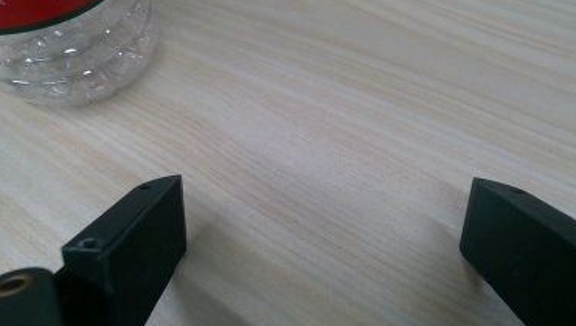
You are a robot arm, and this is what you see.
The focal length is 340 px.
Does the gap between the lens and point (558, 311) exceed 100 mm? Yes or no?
no

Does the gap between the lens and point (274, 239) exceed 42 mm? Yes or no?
yes

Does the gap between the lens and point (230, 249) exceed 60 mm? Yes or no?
yes

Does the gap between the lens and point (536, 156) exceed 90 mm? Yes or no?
yes

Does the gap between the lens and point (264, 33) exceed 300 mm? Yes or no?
no

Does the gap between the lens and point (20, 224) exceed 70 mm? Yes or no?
yes

